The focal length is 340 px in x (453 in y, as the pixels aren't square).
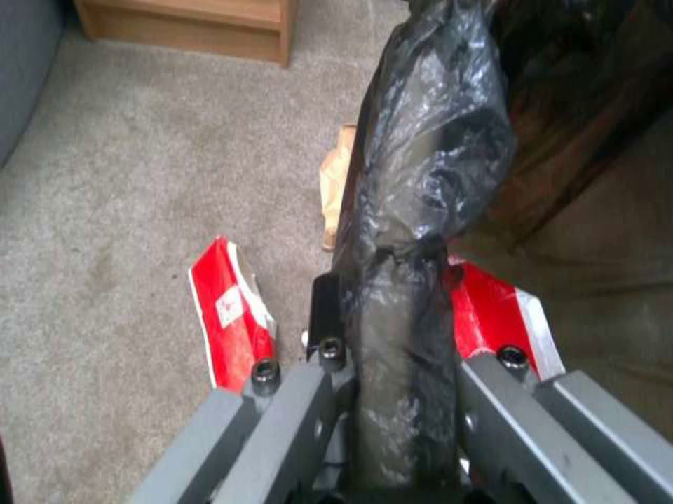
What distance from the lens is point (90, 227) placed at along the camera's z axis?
460mm

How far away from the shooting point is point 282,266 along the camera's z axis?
47.7cm

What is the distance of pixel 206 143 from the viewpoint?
580 mm

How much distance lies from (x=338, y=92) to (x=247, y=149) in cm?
20.4

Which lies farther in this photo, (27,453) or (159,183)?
(159,183)

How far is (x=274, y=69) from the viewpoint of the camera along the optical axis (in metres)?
0.70

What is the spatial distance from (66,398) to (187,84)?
45.2cm

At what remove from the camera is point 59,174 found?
496 mm

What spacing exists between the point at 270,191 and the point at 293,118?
146 mm

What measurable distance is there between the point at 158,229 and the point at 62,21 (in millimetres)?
451

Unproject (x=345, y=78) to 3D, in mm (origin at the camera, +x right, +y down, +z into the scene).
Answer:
(15, -267, 695)

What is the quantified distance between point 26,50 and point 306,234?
0.48 m

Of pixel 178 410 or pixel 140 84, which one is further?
pixel 140 84

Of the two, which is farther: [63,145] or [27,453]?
[63,145]

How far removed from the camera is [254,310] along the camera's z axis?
39.0 centimetres

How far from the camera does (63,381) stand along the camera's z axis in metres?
0.37

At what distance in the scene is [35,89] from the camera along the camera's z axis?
21.42 inches

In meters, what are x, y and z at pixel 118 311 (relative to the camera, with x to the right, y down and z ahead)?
(-0.266, 0.051, 0.417)

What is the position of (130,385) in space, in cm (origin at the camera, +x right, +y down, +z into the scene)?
(-23.3, 11.0, 38.5)

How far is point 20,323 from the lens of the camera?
387 mm

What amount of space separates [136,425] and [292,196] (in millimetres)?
308
